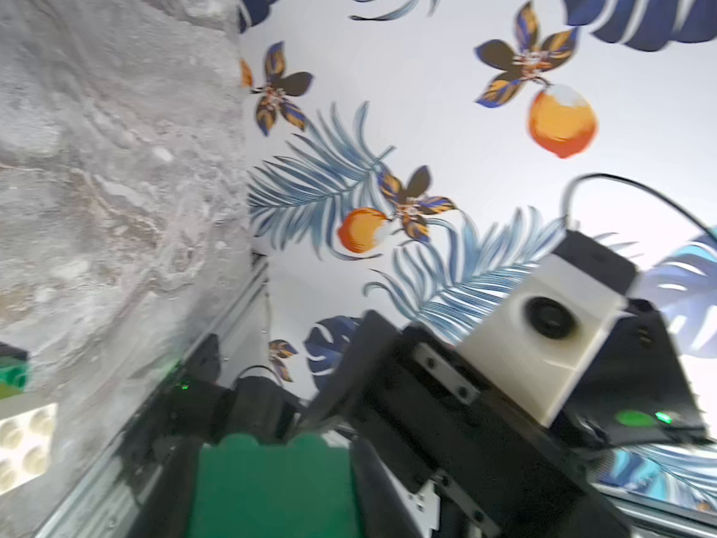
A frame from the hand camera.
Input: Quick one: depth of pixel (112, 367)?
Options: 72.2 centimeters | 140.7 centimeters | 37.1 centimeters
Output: 37.1 centimeters
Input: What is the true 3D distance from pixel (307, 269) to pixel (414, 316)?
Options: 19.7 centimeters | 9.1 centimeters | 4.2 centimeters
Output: 19.7 centimeters
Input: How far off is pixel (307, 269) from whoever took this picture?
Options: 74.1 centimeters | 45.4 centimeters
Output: 74.1 centimeters
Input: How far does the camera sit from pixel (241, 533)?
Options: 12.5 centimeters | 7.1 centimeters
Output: 7.1 centimeters
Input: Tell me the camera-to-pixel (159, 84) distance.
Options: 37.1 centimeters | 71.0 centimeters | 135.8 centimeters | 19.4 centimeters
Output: 37.1 centimeters
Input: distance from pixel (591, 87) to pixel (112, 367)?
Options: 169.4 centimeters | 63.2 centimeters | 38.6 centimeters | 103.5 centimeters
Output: 63.2 centimeters
